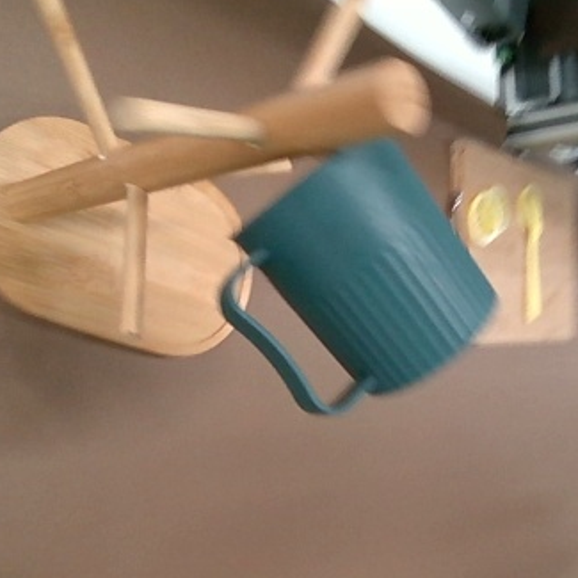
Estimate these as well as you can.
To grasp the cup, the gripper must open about 9.1 cm.
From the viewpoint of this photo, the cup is 24.5 cm away.
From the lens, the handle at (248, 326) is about 28.4 cm away.
